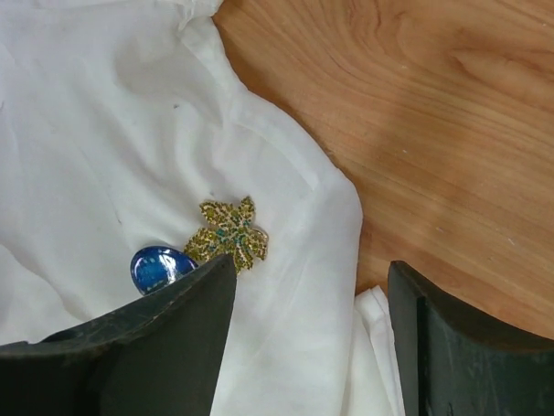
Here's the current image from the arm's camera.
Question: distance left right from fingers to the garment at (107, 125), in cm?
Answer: Roughly 9.7 cm to the left.

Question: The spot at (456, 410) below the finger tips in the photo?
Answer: Yes.

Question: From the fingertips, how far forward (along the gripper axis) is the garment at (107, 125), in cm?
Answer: The garment at (107, 125): 6.8 cm.

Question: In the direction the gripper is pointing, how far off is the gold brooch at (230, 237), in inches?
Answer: It's 1.6 in.

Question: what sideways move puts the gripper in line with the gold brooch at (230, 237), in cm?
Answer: 4.3 cm to the left or so.

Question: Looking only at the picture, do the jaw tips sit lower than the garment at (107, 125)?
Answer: Yes.

